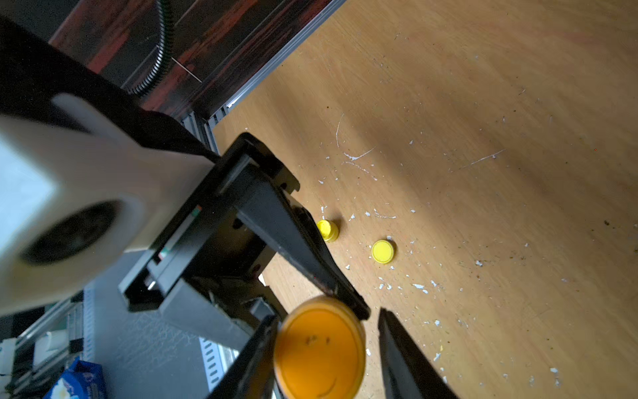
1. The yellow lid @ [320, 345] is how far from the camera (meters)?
around 0.079 m
